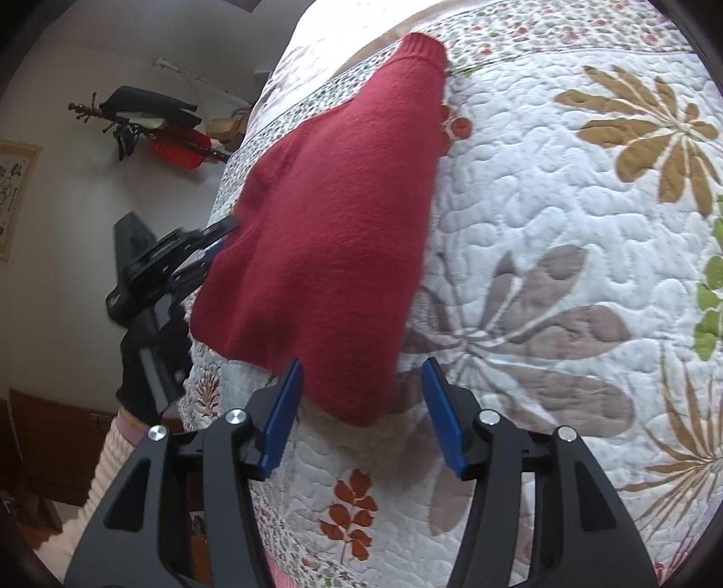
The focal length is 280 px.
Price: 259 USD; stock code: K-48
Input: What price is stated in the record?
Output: 259 USD
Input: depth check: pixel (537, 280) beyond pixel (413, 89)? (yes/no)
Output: No
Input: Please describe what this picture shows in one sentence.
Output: A red fabric item lies on a white quilt with leaf and floral patterns, with a gripper's blue-tipped jaws in the foreground and a gloved hand with another black gripping device at the left.
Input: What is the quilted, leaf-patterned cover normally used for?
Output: It is normally spread over a bed for warmth and decoration.
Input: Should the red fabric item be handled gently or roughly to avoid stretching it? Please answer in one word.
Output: Gently
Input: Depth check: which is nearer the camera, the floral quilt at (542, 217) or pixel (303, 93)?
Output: The floral quilt at (542, 217)
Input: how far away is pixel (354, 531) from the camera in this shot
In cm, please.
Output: Approximately 16.9 cm
